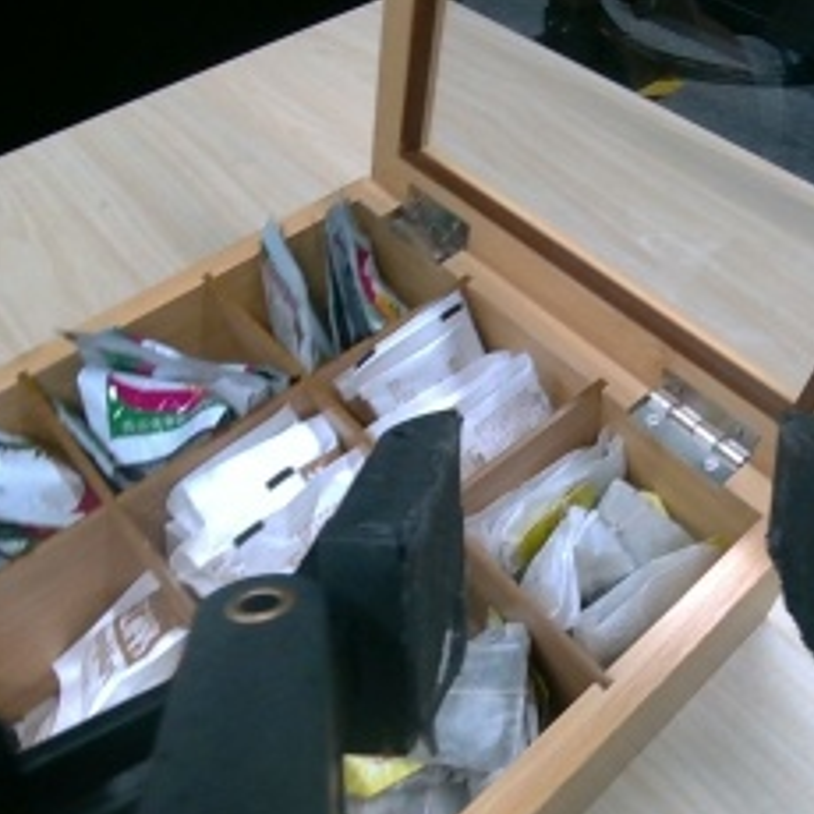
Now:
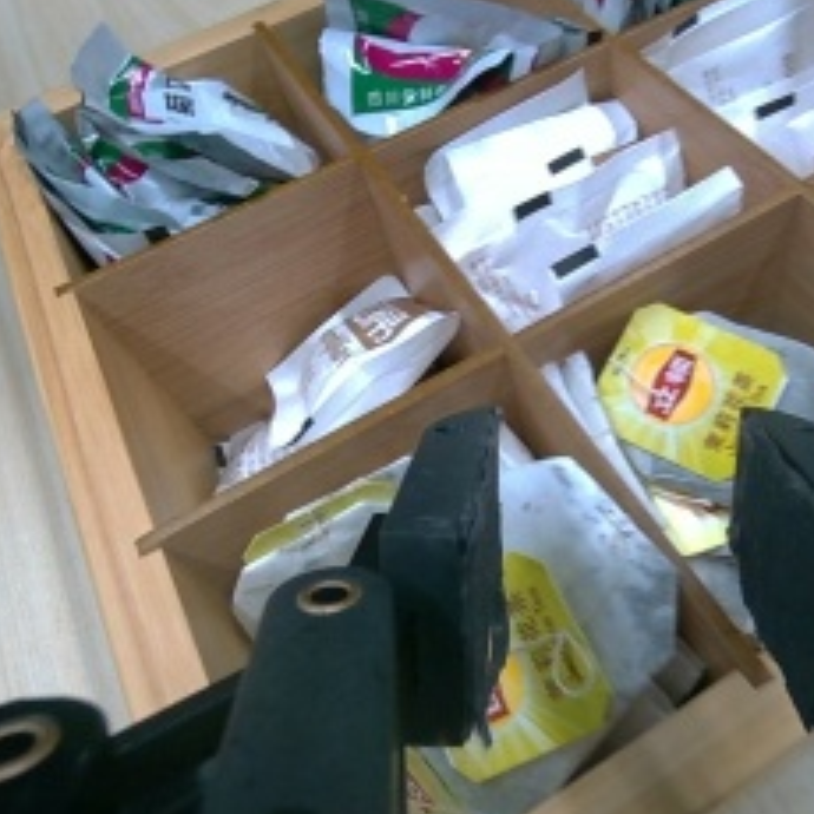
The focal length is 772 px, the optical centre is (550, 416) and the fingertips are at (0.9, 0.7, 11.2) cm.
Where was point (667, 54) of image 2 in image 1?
[355, 378]
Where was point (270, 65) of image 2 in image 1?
[35, 404]
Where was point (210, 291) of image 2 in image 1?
out of view
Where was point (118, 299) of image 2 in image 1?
out of view
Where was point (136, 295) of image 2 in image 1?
out of view
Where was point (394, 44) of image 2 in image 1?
[140, 381]
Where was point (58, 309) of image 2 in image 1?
out of view
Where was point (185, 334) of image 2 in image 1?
out of view
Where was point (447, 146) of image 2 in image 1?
[185, 480]
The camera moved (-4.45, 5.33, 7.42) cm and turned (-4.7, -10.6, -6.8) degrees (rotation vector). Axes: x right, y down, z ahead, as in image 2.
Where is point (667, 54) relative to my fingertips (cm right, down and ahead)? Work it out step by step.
In image 1: (355, 378)
Lens distortion: small
Corrected for the turn = (355, 378) rotated by (4.7, 10.6, 6.8) degrees = (510, 302)
Parallax in y = 302 - 54 = 248 px
Pixels from centre = 302 - 416 = -114 px
Depth = (focal length · move down - pixels from centre · move ahead) / parallax = (772 · 5.33 - (-114) · 7.42) / 248 = (4114.76 - (-845.88)) / 248 = 4960.64 / 248 = 20.0 cm
Right of the camera = (x - centre x) · depth / focal length = (667 - 550) · 20.0 / 772 = 3.0 cm
Down from the camera = (y - centre y) · depth / focal length = (54 - 416) · 20.0 / 772 = -9.4 cm
Offset = (right, down, depth) - fingertips = (3.0, -9.4, 20.0) - (0.9, 0.7, 11.2) = (2.1, -10.1, 8.8) cm
Would the fingertips close on that exact spot? no
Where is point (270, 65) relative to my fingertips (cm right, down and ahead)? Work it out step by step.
In image 1: (35, 404)
Lens distortion: small
Corrected for the turn = (35, 404) rotated by (4.7, 10.6, 6.8) degrees = (226, 297)
Parallax in y = 297 - 65 = 232 px
Pixels from centre = 297 - 416 = -119 px
Depth = (focal length · move down - pixels from centre · move ahead) / parallax = (772 · 5.33 - (-119) · 7.42) / 232 = (4114.76 - (-882.98)) / 232 = 4997.74 / 232 = 21.5 cm
Right of the camera ≈ -7.9 cm
Down from the camera ≈ -9.9 cm
Offset = (right, down, depth) - fingertips = (-7.9, -9.9, 21.5) - (0.9, 0.7, 11.2) = (-8.8, -10.6, 10.3) cm
Would the fingertips close on that exact spot? no
